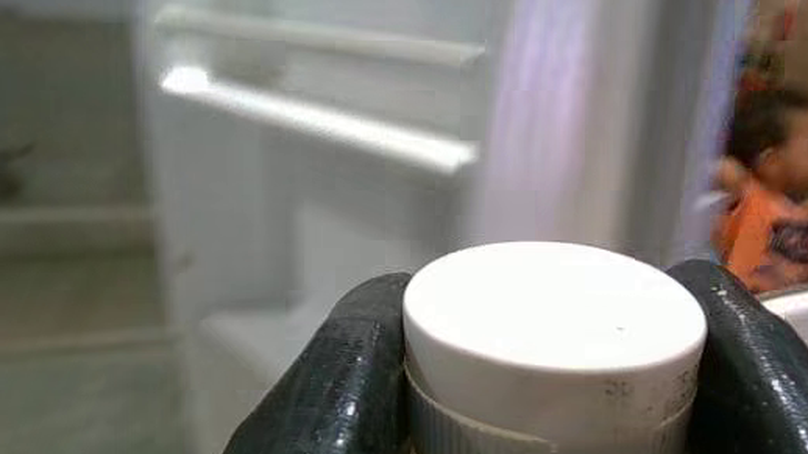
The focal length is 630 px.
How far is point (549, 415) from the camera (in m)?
0.065
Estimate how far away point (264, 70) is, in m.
0.419
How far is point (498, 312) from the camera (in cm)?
7.5
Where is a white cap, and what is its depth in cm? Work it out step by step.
Location: (552, 354)
Opposite edges: (411, 377), (694, 377)
Size in pixels = 694 − 411 = 283 px
Actual size ≈ 3.2 cm
Distance from the camera = focal length × actual size / size in pixels = 630 × 3.2 / 283 = 7.1 cm
